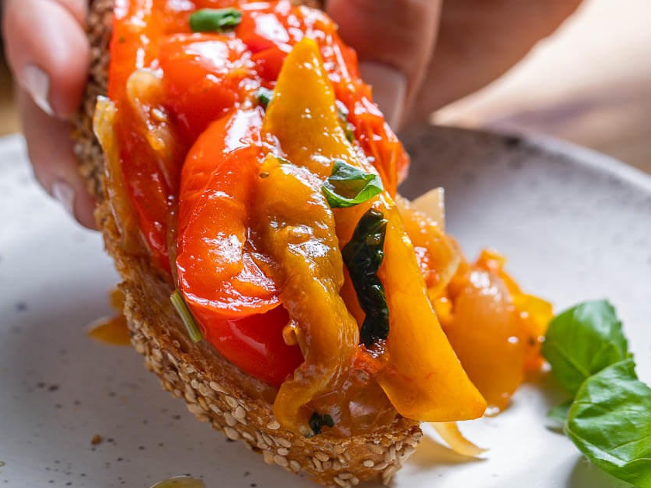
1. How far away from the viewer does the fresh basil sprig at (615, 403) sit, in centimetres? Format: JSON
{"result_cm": 47.3}
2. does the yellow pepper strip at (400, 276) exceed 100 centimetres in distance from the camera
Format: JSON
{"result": false}
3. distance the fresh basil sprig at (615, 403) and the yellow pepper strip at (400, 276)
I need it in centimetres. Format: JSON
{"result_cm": 5.5}
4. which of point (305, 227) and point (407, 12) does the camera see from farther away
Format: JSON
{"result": "point (407, 12)"}
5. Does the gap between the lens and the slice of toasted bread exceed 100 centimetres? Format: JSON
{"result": false}
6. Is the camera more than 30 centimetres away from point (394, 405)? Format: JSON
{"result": true}
